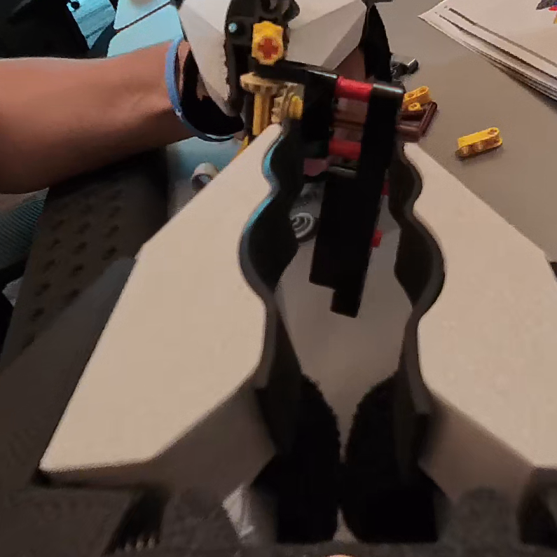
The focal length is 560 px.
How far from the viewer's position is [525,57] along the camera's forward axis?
0.294 metres

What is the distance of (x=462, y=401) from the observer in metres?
0.071

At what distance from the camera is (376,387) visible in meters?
0.231

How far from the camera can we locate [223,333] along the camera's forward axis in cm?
8.4
